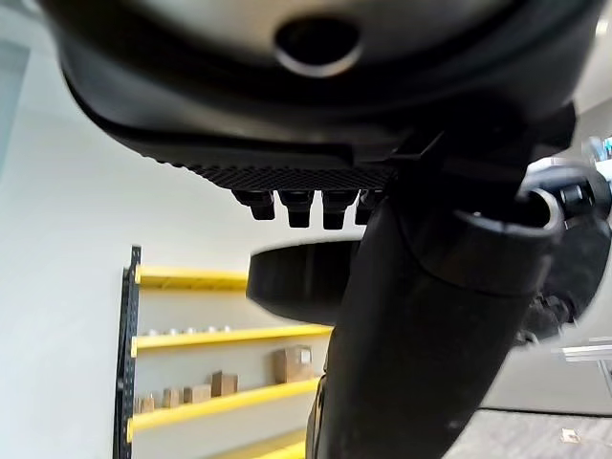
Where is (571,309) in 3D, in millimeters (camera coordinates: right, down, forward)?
(158, 42, 181)

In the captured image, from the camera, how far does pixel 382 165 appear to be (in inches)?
2.73

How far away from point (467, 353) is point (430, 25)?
0.07 m

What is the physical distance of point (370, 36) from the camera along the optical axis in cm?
4.6

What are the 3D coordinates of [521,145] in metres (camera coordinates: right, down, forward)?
(0.044, -0.021, 0.062)

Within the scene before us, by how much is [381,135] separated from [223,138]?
34mm

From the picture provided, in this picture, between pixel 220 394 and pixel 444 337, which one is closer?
pixel 444 337

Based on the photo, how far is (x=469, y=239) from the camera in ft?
0.21

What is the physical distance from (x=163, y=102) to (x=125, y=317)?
1373 mm

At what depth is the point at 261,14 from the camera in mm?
41

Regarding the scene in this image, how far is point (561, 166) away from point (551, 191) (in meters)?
0.03

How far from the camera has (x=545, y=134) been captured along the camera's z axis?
2.41 inches

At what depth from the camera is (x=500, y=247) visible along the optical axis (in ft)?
0.21

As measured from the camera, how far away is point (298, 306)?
0.17m

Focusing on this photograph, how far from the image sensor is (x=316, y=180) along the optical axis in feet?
0.27

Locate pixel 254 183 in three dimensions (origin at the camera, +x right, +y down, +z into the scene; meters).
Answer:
(-0.019, -0.017, 0.085)

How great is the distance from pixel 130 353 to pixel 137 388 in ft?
0.65

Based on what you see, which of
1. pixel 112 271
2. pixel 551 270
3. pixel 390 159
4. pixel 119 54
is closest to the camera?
pixel 119 54

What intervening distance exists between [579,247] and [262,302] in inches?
7.74

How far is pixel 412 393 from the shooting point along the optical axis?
3.14 inches

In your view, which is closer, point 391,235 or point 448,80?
point 448,80

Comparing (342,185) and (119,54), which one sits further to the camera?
(342,185)

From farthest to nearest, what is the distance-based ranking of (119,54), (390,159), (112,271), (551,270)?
(112,271)
(551,270)
(390,159)
(119,54)
